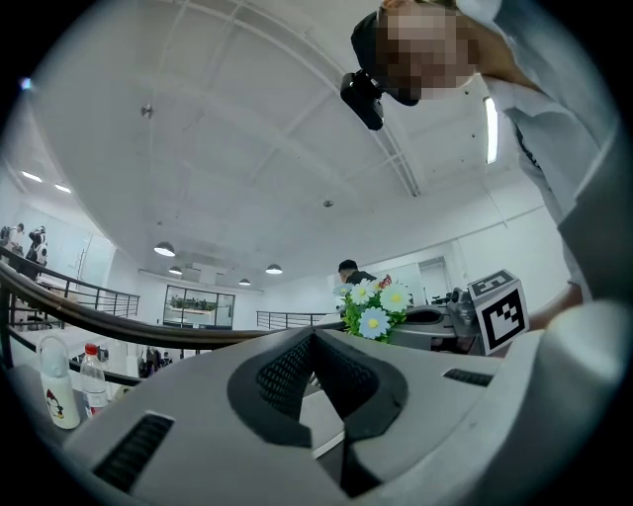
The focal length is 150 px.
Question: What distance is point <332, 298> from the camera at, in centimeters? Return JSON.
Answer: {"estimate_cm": 412.6}

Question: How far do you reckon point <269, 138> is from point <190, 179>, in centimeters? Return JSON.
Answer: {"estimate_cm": 202.6}

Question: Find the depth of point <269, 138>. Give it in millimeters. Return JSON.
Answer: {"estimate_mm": 1951}

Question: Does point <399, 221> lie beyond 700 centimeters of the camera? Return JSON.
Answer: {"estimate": false}

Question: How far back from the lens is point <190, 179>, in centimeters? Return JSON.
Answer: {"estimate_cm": 243.8}

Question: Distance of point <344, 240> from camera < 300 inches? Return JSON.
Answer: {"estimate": true}

